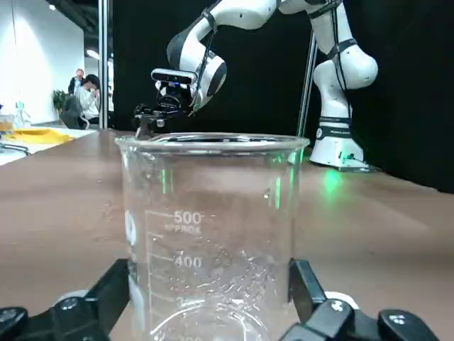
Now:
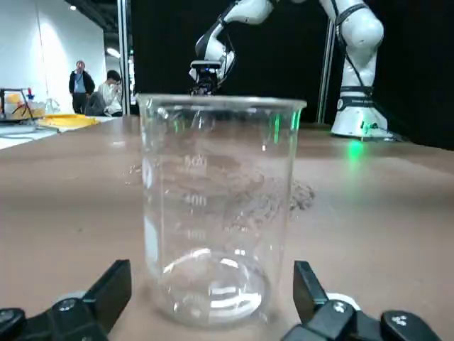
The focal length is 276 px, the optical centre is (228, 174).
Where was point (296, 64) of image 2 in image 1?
[277, 85]
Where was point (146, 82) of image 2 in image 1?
[126, 95]
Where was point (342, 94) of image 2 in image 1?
[321, 124]
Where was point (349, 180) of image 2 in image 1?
[327, 231]
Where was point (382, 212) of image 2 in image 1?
[360, 283]
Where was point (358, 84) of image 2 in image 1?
[337, 115]
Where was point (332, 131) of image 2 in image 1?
[311, 158]
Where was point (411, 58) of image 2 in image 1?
[387, 94]
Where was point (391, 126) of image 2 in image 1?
[366, 157]
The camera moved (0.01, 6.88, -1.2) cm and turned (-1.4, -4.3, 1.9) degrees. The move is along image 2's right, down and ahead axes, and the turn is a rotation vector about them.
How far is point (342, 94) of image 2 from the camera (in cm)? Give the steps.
Match in image 1: (321, 124)
Lens distortion: small
With the camera's turn undone = (321, 124) rotated by (1.4, 4.3, -1.9) degrees = (343, 112)
Parallax in y = 112 - 94 = 18 px
Pixels from centre = 112 - 174 = -62 px
Depth = (focal length * move down - pixels from centre * move ahead) / parallax = (276 * 6.88 - (-62) * (-1.2)) / 18 = (1898.88 - 74.4) / 18 = 1824.48 / 18 = 101.4 cm
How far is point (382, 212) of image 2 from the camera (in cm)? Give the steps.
Match in image 1: (360, 283)
Lens distortion: small
With the camera's turn undone = (360, 283) rotated by (1.4, 4.3, -1.9) degrees = (389, 275)
Parallax in y = 275 - 212 = 63 px
Pixels from centre = 275 - 174 = 101 px
Depth = (focal length * move down - pixels from centre * move ahead) / parallax = (276 * 6.88 - 101 * (-1.2)) / 63 = (1898.88 - (-121.2)) / 63 = 2020.08 / 63 = 32.1 cm
